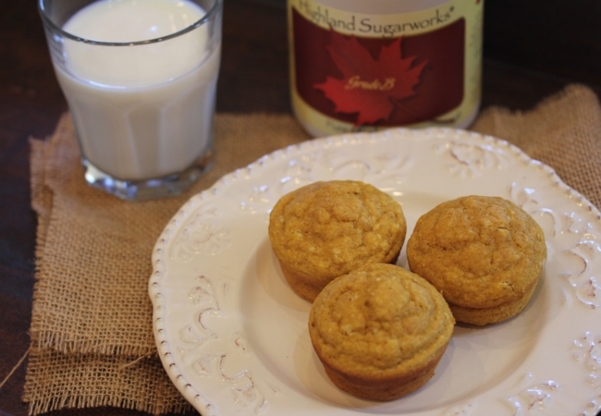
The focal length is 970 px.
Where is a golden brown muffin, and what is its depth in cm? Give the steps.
Location: (379, 330)
Endpoints: (309, 334), (453, 326)
Size in the image = √((453 − 309)² + (334 − 326)²) = 144 px
Physical size ≈ 7.0 cm
Depth = focal length × physical size / size in the image = 970 × 7.0 / 144 = 47.2 cm
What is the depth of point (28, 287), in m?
0.577
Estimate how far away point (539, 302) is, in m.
0.521
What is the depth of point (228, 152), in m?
0.672
